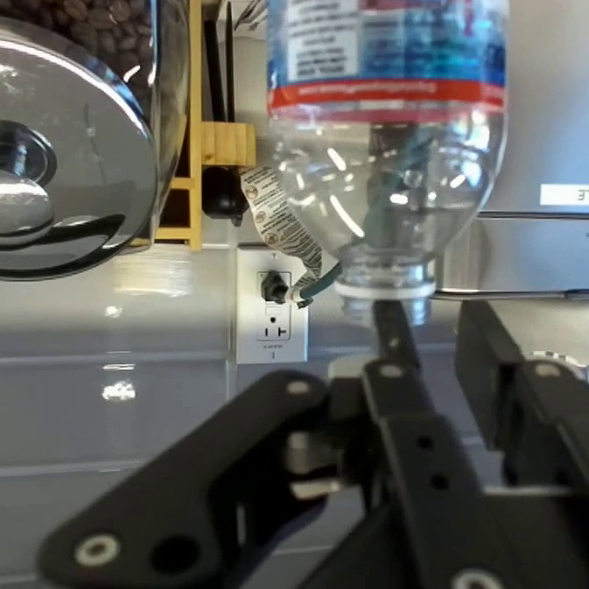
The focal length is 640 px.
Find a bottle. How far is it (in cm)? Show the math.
Location: (387, 134)
Edge pixels: (270, 131), (507, 131)
Apparent size = 507 − 270 = 237 px
Actual size ≈ 6.1 cm
Depth = focal length × actual size ÷ apparent size = 640 × 6.1 ÷ 237 = 16.5 cm
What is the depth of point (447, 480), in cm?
8.9
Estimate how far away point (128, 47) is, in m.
0.274
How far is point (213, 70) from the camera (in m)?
0.496
